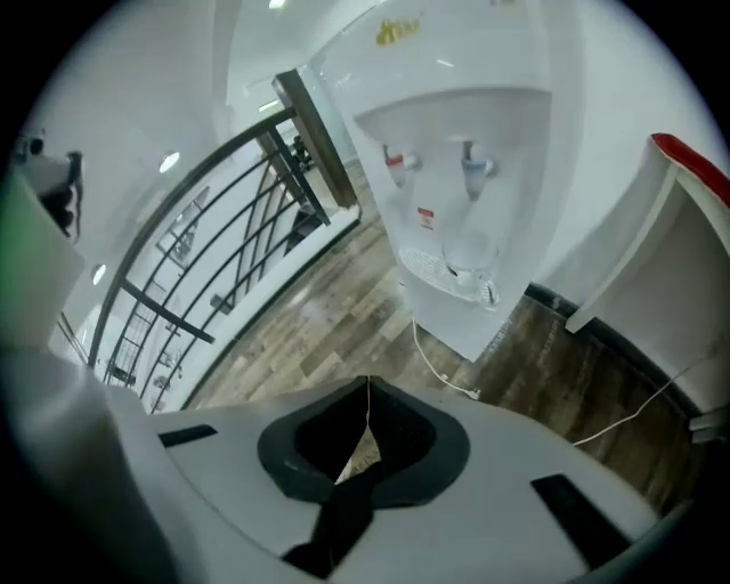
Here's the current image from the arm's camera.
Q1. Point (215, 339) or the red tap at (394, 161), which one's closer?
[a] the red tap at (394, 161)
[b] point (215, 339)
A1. [a] the red tap at (394, 161)

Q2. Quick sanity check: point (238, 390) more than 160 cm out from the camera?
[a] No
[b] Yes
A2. [a] No

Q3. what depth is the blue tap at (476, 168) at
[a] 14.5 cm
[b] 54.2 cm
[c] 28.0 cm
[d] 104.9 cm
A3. [a] 14.5 cm

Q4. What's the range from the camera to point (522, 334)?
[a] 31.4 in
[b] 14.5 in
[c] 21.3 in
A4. [c] 21.3 in

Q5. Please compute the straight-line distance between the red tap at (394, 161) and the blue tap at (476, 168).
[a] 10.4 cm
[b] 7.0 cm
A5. [a] 10.4 cm

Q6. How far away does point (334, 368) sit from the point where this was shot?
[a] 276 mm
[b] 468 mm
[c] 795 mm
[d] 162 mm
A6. [c] 795 mm

